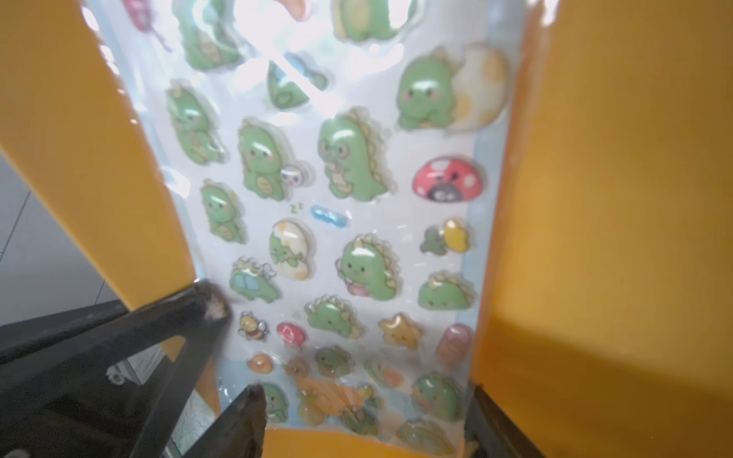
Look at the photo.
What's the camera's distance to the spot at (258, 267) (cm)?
About 9.4 cm from the camera.

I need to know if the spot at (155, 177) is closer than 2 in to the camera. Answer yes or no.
No.

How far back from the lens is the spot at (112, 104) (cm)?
That's 7.8 cm.

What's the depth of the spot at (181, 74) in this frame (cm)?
It's about 7.0 cm away.

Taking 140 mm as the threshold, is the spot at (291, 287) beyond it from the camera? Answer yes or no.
No.

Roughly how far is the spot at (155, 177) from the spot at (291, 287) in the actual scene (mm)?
Looks like 55 mm.

